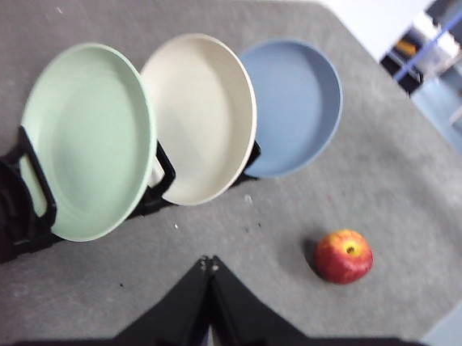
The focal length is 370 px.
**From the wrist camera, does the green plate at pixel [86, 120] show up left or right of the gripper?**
left

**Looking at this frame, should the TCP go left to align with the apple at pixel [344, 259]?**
no

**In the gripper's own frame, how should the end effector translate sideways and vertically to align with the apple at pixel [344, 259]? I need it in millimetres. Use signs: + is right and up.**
(178, -178)

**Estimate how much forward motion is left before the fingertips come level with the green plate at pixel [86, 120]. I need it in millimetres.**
296

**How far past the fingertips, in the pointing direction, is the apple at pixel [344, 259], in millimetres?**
310

